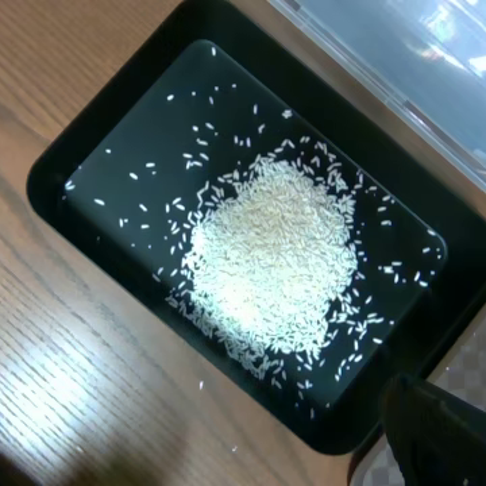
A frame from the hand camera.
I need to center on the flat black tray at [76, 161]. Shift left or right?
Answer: That's left.
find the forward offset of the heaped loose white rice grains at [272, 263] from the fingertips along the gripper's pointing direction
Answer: 8.0 inches ahead.
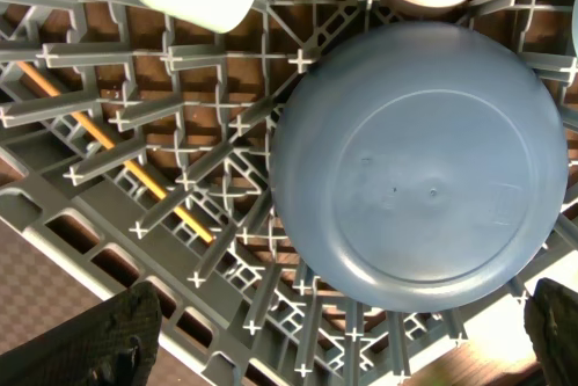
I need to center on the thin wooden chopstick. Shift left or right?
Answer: That's left.
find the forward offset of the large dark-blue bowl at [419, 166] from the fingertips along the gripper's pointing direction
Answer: 4.9 inches ahead.
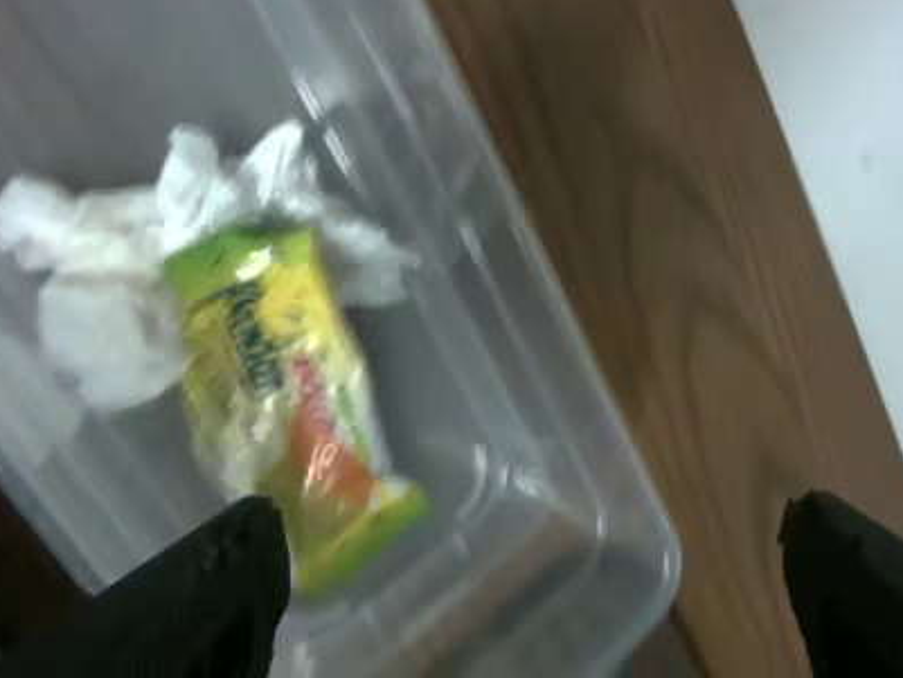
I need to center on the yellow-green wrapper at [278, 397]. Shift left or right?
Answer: That's left.
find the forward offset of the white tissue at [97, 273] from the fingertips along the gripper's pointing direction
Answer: 5.0 inches ahead.
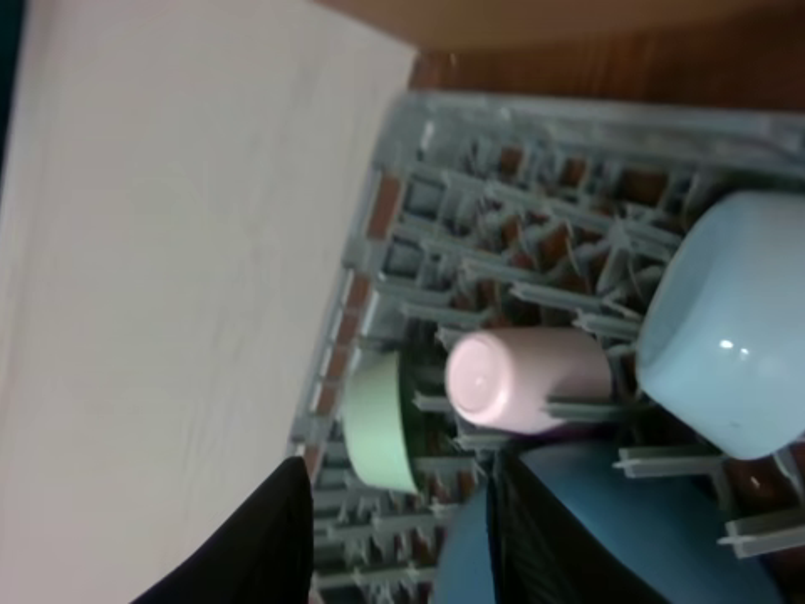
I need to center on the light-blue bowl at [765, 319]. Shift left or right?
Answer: That's right.
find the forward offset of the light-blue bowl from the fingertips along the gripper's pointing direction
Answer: 4.6 inches ahead.
